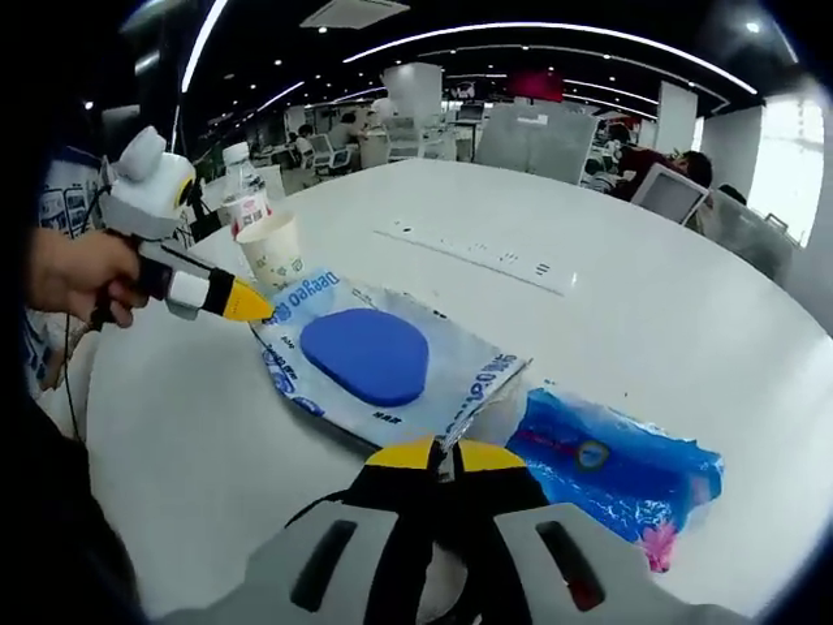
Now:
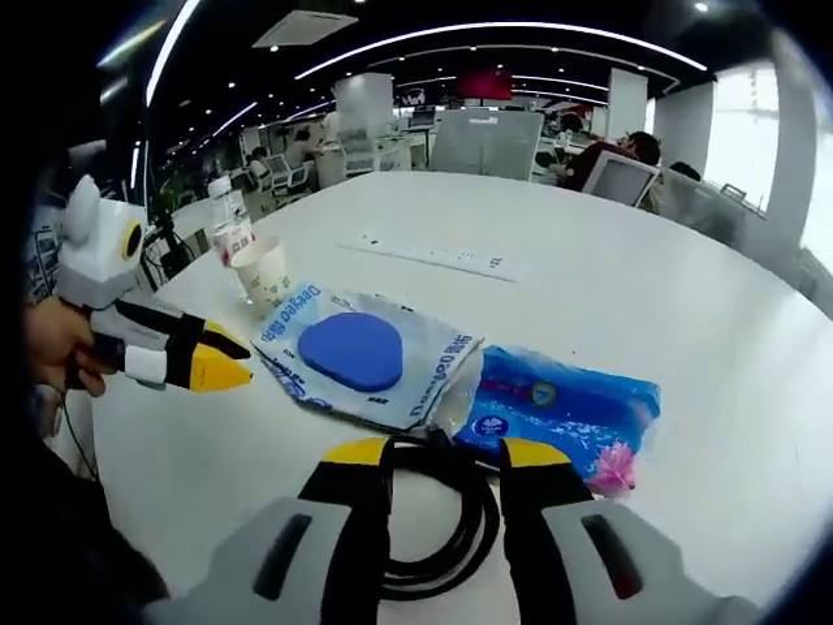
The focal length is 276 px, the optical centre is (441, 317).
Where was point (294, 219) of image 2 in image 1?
[325, 197]
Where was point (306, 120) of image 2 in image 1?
[353, 104]
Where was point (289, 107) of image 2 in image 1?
[337, 89]
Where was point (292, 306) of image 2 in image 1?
[304, 290]
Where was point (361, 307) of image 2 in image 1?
[384, 306]
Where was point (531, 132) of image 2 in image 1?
[582, 136]
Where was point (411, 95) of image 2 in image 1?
[461, 88]
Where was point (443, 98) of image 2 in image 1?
[492, 95]
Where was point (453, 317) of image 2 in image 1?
[492, 331]
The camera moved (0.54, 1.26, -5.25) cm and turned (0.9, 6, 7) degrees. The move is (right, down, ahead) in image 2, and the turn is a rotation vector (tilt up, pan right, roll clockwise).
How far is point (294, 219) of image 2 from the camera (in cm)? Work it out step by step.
In image 1: (325, 197)
Lens distortion: too large to triangulate
Depth ~ 60.8 cm
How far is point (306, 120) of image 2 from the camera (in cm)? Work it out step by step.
In image 1: (353, 104)
Lens distortion: too large to triangulate
Depth ~ 392.3 cm
